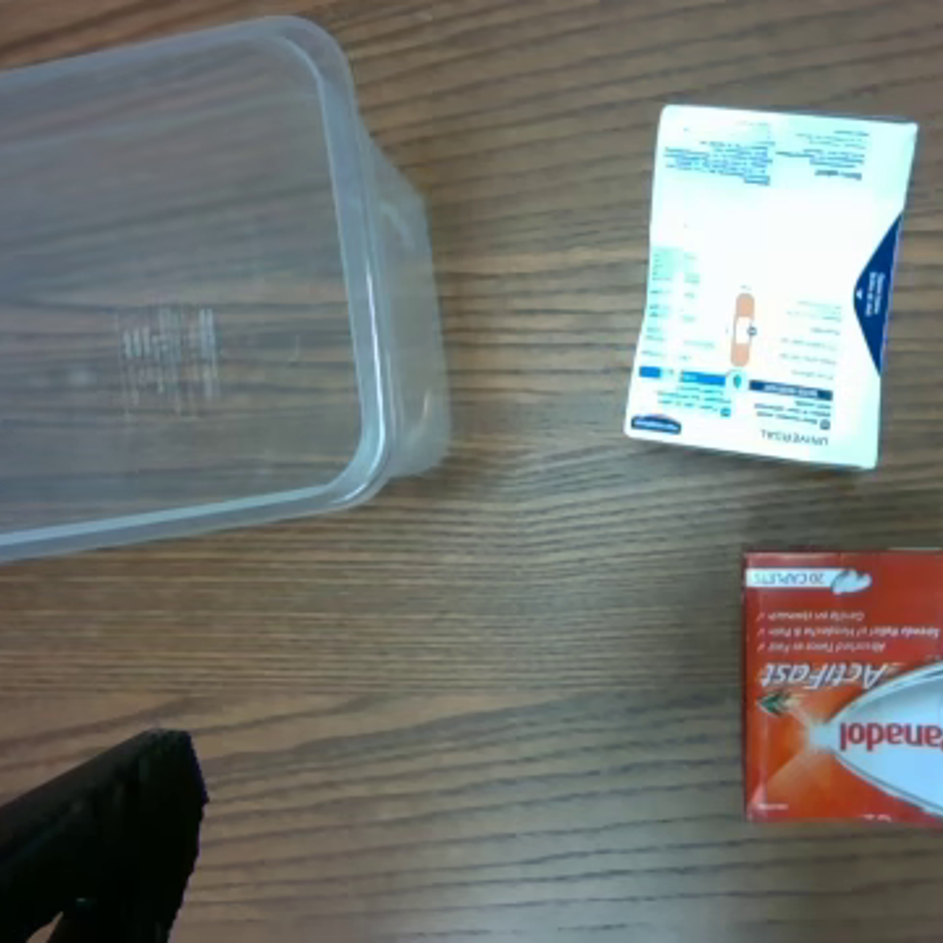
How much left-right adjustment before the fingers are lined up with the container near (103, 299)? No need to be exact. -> left by 197mm
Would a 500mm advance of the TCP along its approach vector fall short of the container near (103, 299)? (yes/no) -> no
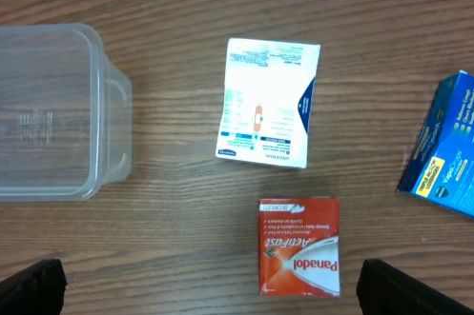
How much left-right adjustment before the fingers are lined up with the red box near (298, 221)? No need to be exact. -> right by 80mm
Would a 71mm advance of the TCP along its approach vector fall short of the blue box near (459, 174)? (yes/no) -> yes
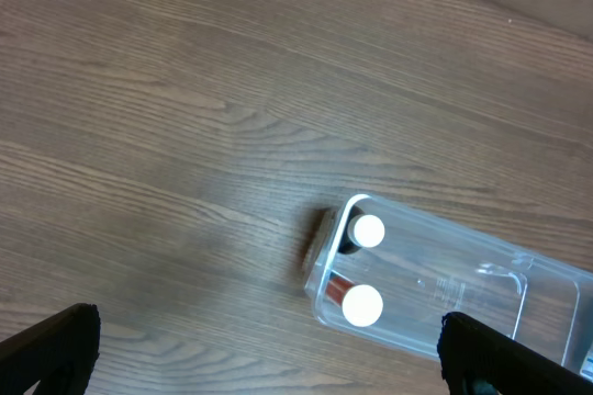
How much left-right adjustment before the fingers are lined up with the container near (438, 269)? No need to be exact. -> right by 217mm
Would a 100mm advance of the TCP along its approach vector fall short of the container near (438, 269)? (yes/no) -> yes
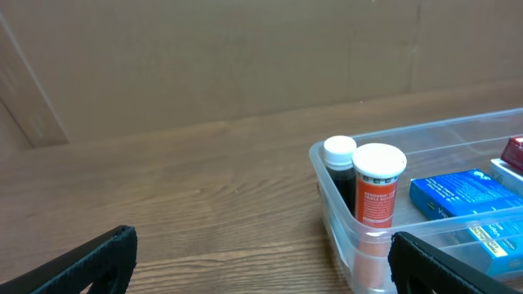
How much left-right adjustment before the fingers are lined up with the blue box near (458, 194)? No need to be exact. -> right by 204mm
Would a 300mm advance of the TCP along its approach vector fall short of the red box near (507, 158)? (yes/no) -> no
